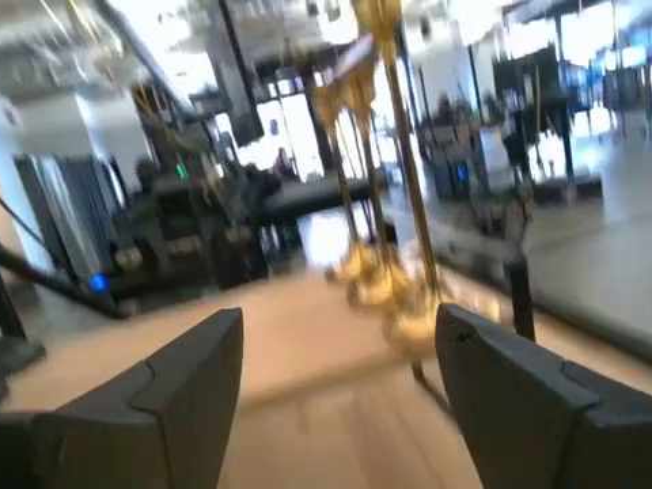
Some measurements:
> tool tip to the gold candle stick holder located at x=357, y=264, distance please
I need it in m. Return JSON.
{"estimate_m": 0.276}
